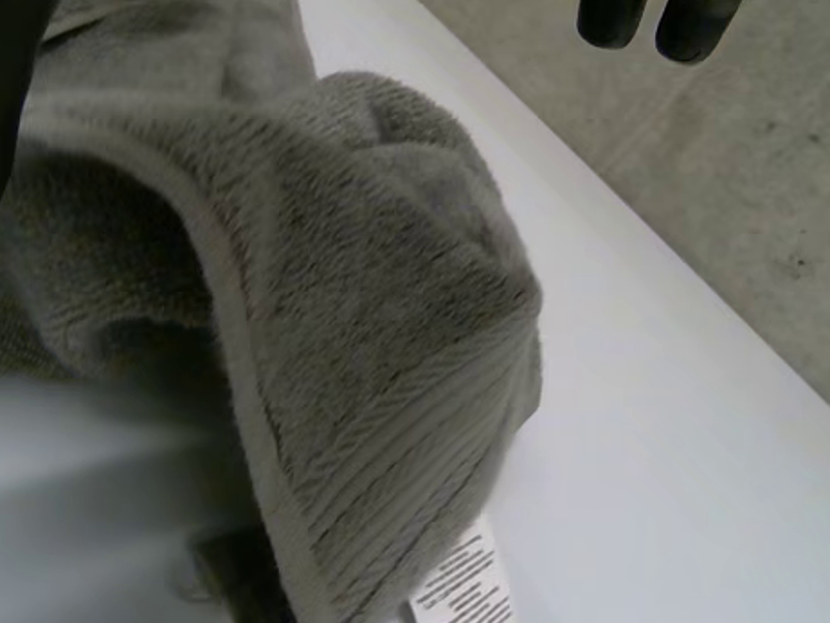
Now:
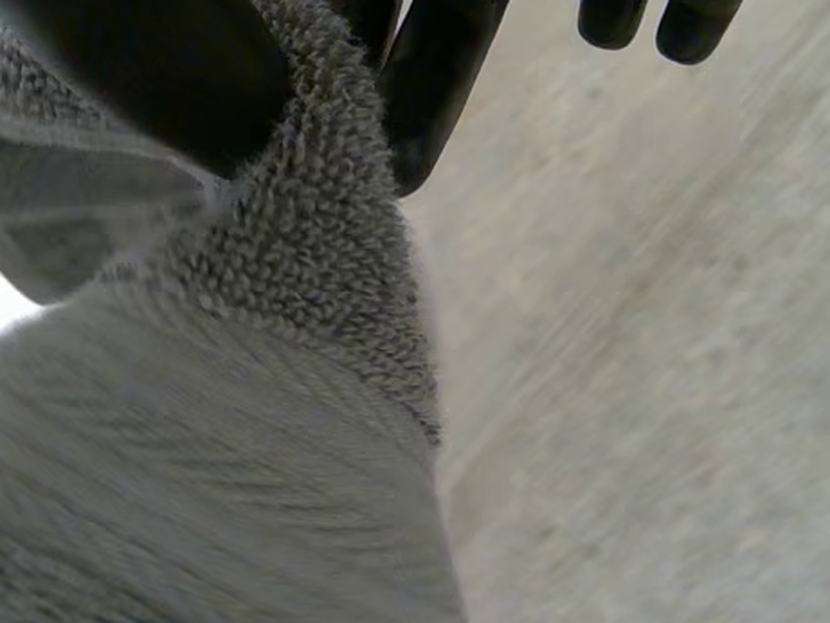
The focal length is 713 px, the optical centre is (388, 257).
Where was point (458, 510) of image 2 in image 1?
[680, 118]
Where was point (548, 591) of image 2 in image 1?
[768, 174]
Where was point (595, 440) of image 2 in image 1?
[827, 41]
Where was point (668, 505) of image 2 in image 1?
out of view
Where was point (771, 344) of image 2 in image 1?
out of view
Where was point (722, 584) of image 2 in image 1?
out of view
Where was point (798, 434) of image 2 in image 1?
out of view
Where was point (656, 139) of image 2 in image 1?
out of view
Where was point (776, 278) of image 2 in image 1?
out of view
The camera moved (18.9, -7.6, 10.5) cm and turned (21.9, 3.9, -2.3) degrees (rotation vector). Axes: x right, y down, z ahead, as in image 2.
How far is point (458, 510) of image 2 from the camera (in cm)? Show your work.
Match in image 1: (680, 118)
Lens distortion: small
Without the rotation = (680, 118) rotated by (-21.9, -3.9, 2.3) degrees = (625, 405)
Shift in x = 625 - 458 = 167 px
Pixels from centre = 625 - 388 = 237 px
Depth = (focal length × move right - pixels from centre × move ahead) / shift = (713 × 18.9 - 237 × 10.5) / 167 = (13475.7 - 2488.5) / 167 = 10987.2 / 167 = 65.8 cm
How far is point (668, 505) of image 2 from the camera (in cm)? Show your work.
Match in image 1: out of view, so can't triangulate
Depth ≈ 55.3 cm
